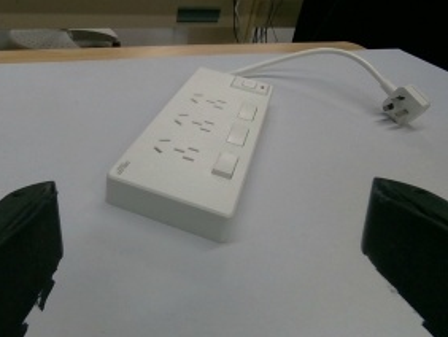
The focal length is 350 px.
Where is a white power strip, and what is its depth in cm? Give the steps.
Pixel: (196, 147)
Edges: (144, 131), (250, 165)
Apparent span = √((250 - 144)² + (165 - 131)²) = 111 px
Physical span ≈ 8.4 cm
Distance = focal length · physical span / apparent span = 350 · 8.4 / 111 = 26.5 cm
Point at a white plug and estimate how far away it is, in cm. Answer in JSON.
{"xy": [405, 104], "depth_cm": 37.3}
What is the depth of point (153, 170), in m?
0.232
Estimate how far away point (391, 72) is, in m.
0.524
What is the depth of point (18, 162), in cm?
26.0
